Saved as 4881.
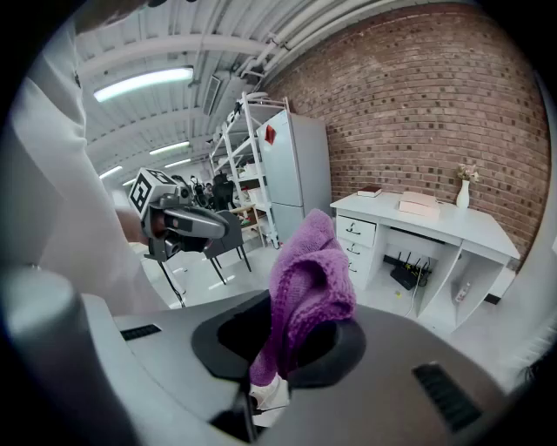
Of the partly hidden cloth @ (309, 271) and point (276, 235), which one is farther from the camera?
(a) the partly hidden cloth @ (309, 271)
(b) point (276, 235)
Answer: b
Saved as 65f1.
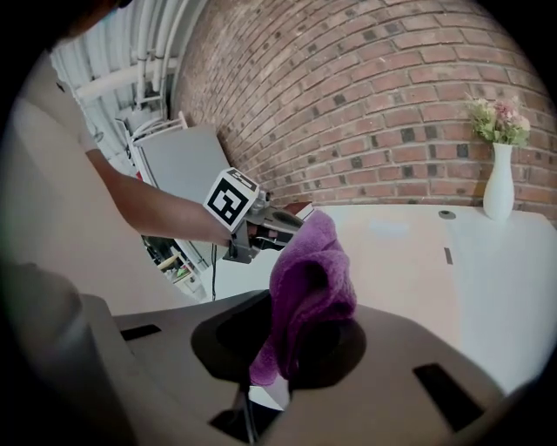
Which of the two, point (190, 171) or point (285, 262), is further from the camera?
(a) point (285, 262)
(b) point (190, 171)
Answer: b
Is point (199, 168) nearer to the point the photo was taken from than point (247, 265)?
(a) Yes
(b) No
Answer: b
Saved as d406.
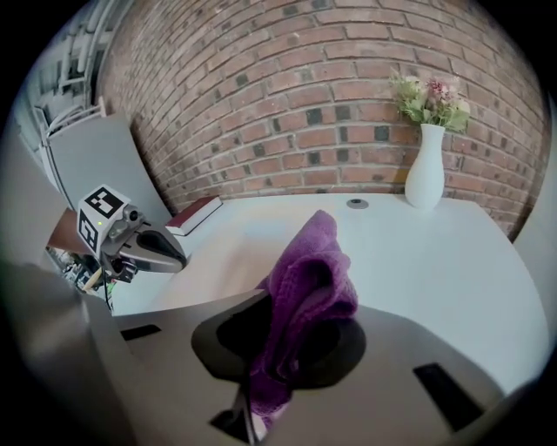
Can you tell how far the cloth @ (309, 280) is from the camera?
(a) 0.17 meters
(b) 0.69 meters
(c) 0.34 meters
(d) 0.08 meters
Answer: d
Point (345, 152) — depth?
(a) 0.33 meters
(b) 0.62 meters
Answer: a
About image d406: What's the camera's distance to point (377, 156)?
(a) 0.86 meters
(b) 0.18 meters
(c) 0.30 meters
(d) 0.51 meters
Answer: c
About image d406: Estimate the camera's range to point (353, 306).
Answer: 0.07 meters
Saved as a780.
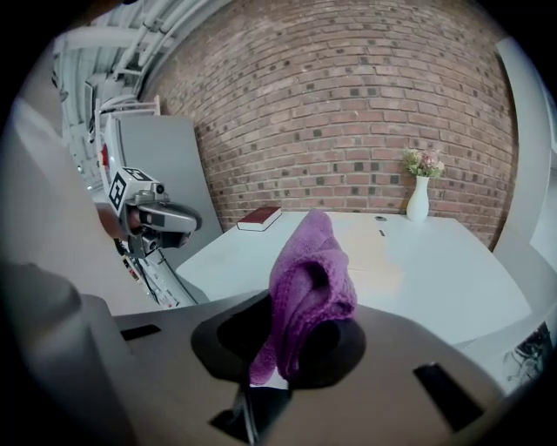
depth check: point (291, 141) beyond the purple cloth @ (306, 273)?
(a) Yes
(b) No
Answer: a
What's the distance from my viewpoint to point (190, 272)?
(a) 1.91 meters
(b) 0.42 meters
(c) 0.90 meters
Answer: b
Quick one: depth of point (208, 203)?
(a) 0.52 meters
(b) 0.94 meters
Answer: b
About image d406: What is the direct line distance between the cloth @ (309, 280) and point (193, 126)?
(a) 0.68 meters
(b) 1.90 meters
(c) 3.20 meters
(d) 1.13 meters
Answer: a
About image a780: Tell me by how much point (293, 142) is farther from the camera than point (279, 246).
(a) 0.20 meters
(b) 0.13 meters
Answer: b
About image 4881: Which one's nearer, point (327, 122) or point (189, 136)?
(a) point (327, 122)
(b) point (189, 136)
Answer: a
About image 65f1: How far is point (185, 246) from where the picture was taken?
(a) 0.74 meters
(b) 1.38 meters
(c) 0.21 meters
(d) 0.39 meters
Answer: a
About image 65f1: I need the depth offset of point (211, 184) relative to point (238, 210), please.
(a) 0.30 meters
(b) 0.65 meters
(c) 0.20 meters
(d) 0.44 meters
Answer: b
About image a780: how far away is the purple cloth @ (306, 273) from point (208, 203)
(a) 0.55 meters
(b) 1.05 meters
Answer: b
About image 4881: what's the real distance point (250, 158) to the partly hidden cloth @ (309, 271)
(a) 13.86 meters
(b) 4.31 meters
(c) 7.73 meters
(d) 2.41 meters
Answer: d
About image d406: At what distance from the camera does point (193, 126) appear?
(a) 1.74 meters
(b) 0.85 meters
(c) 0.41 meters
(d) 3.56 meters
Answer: c
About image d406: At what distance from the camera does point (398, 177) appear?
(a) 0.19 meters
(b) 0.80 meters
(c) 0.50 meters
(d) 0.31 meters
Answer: d
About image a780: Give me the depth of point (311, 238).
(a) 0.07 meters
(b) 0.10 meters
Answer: b
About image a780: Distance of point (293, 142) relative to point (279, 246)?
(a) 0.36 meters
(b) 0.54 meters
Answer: b
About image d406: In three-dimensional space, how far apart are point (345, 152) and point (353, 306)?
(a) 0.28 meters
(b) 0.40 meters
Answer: b
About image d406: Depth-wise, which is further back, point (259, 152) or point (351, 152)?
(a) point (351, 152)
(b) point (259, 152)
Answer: b
